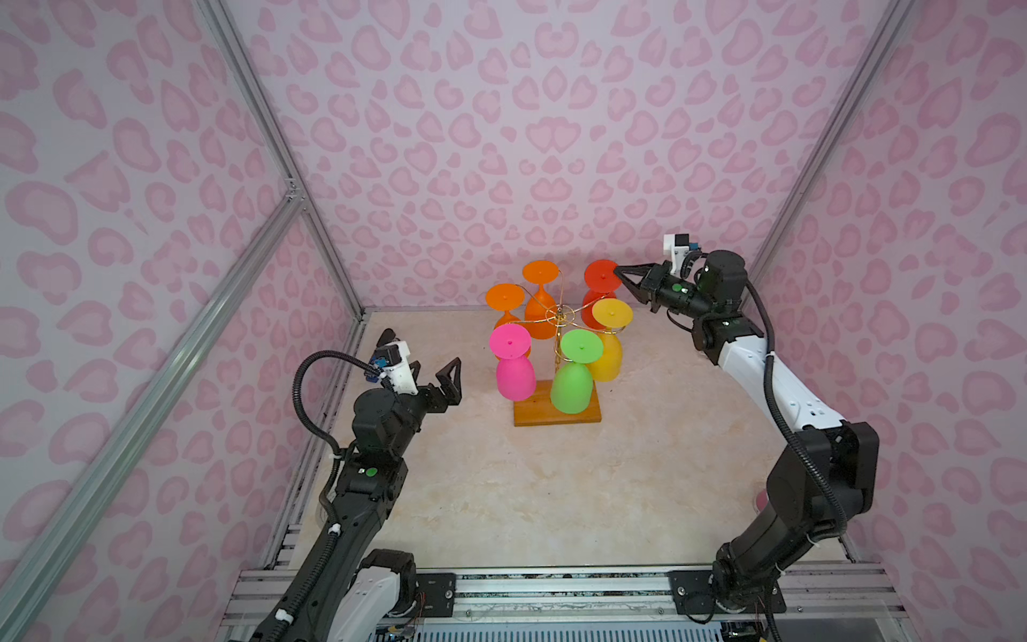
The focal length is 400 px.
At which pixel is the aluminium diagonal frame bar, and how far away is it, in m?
(290, 207), 0.888 m
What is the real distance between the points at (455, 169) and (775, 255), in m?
0.862
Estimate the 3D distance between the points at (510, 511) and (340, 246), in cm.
81.8
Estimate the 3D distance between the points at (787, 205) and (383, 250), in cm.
105.3
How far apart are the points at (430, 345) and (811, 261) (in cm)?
99.9
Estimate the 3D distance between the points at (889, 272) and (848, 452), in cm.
48.8
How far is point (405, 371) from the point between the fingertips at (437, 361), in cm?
11.1
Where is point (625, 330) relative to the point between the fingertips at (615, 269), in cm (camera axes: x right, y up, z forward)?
0.6, -11.9, -5.1
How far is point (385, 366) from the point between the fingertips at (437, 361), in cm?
14.1
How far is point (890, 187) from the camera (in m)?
0.758
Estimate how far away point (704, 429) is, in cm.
97.5
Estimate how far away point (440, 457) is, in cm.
93.5
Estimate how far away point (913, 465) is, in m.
0.723
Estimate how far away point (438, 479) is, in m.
0.895
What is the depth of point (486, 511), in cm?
85.0
